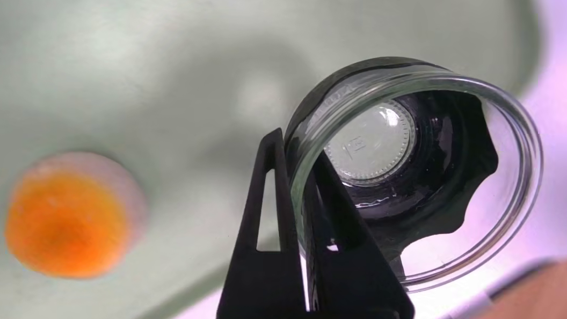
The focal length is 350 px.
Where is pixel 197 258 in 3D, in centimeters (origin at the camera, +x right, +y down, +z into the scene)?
(-5.2, 6.0, 20.7)

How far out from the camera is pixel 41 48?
159mm

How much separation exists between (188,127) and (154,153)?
0.076ft

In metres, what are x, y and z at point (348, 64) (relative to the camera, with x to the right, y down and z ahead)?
(0.037, -0.055, 0.200)

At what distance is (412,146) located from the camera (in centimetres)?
14.2

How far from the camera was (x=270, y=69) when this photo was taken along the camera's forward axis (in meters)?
0.190

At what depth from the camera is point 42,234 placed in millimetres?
150

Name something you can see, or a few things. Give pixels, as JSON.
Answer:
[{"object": "glass cup", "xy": [415, 168]}]

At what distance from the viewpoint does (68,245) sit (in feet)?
0.508

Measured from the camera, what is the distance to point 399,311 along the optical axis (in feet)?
0.196

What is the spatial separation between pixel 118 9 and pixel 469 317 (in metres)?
0.326

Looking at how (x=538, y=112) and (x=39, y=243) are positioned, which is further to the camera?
(x=538, y=112)

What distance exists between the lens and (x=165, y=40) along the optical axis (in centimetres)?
17.2

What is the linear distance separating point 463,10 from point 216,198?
0.603 ft

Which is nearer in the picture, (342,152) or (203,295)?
(342,152)

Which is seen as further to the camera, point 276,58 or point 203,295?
point 203,295

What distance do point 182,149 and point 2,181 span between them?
9.3cm

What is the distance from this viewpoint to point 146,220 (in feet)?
0.634
